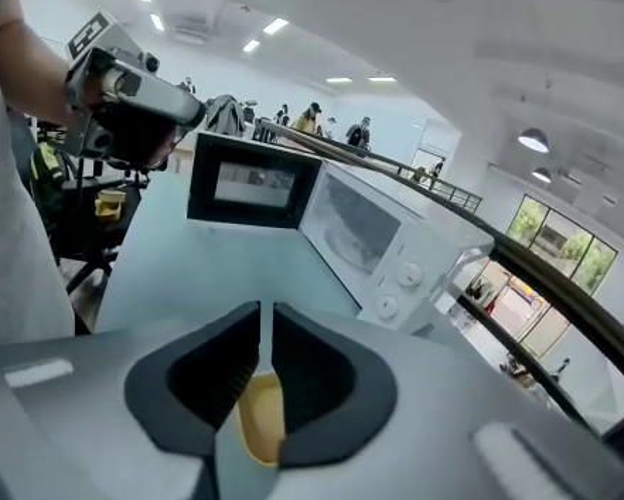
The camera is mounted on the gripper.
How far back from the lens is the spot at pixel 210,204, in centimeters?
52.4 centimeters.
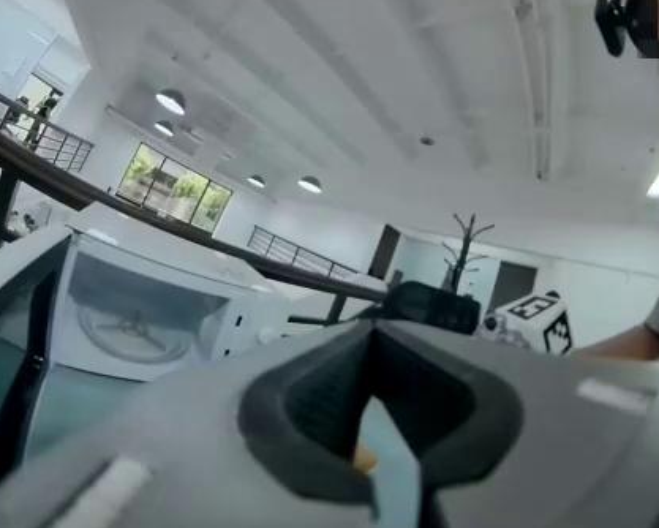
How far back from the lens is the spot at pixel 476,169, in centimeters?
366.1 centimeters.
